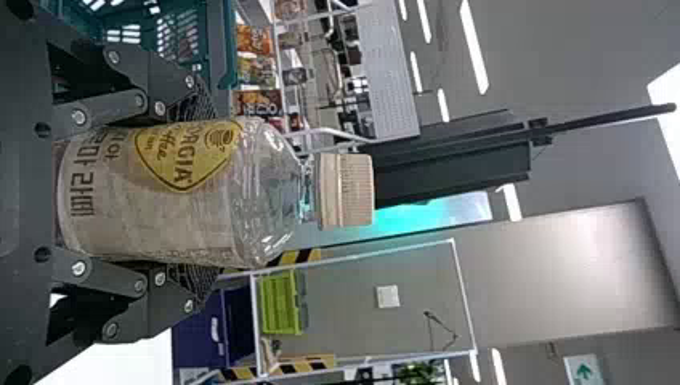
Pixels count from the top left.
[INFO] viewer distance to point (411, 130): 154.9 centimetres.
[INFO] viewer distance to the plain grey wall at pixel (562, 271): 196.6 centimetres.
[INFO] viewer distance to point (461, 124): 154.3 centimetres.
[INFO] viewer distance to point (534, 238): 202.6 centimetres.
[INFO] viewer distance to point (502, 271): 201.4 centimetres.
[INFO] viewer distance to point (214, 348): 166.5 centimetres.
